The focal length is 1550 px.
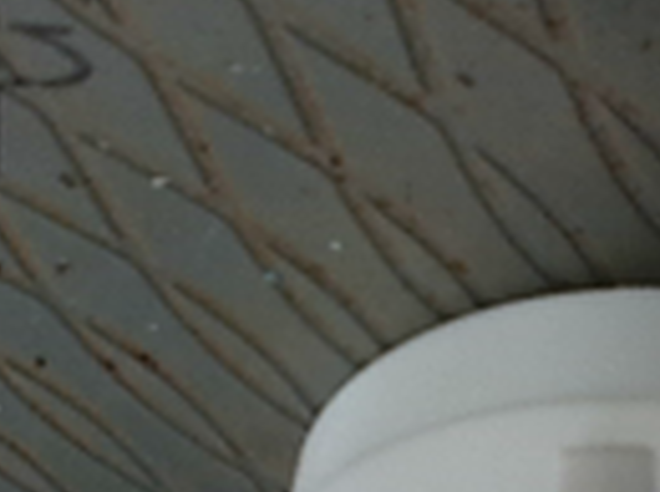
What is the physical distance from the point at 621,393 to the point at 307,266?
1.05 inches

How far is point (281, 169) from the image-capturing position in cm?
11.7

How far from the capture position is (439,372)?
12.4 cm

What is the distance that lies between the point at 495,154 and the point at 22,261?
0.134ft

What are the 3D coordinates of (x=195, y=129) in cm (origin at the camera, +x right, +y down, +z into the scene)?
(-1.0, -0.9, 11.5)

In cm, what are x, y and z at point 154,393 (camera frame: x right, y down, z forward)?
(-1.6, 1.3, 13.8)

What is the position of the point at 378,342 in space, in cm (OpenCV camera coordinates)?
(0.4, 0.8, 13.0)

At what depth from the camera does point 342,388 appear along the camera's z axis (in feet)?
0.441

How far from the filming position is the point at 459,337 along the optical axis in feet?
0.412

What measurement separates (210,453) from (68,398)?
0.047ft

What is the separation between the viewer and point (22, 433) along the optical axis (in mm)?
145

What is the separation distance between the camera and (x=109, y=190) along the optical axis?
4.75 inches

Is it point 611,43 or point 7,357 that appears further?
point 7,357

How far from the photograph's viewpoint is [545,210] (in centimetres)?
11.7

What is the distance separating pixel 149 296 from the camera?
12.9 centimetres

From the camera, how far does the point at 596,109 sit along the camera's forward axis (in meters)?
0.109
